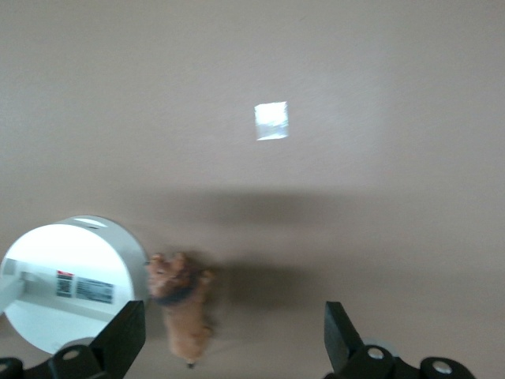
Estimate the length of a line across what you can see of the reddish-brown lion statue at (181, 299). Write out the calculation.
Physical size ≈ 8.4 cm
Opposite edges: (181, 253), (181, 358)
Apparent size = 358 - 253 = 105 px
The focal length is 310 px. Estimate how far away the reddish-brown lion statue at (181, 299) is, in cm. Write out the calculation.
Depth = focal length × physical size / apparent size = 310 × 8.4 / 105 = 24.8 cm
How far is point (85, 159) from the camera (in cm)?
27.5
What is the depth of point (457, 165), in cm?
25.2
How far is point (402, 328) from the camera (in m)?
0.272
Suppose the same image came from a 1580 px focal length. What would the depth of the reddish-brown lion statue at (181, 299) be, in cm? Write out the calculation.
Depth = focal length × physical size / apparent size = 1580 × 8.4 / 105 = 126.4 cm
